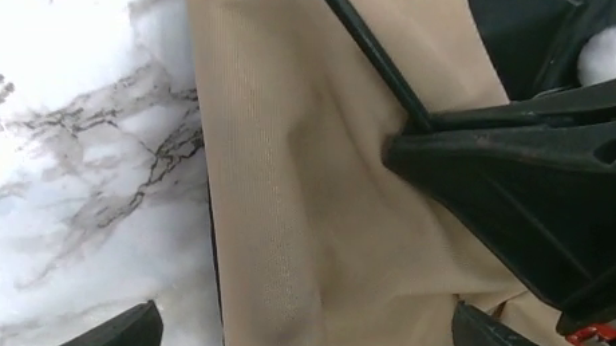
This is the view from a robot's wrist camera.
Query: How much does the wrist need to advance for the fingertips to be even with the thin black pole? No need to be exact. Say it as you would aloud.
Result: Three inches.
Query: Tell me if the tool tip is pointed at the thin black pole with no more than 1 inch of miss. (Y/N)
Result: N.
